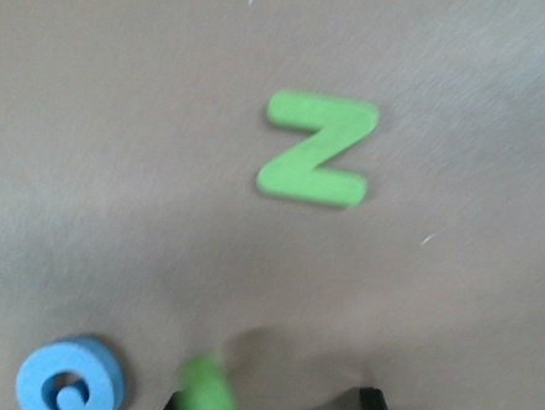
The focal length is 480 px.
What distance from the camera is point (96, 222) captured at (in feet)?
0.51

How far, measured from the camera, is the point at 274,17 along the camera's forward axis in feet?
0.48

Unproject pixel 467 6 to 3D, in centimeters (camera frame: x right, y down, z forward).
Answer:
(5.8, -5.8, 14.0)

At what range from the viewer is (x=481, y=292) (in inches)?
5.62

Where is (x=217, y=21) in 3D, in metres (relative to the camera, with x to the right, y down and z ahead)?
(-0.016, -0.054, 0.148)

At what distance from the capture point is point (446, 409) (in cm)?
14.6

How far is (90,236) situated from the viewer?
15.5 cm

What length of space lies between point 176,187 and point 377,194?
62 mm

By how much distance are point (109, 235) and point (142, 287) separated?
0.064 ft

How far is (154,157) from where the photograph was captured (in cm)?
15.2

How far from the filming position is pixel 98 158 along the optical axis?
15.3cm

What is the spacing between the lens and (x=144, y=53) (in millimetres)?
150

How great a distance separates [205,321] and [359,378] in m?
0.05

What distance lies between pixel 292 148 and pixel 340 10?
4.4cm

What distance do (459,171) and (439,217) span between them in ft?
0.05

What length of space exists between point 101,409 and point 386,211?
108mm

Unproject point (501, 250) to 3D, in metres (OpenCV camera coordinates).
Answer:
(0.071, 0.014, 0.142)

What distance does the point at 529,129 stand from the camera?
13.9 cm
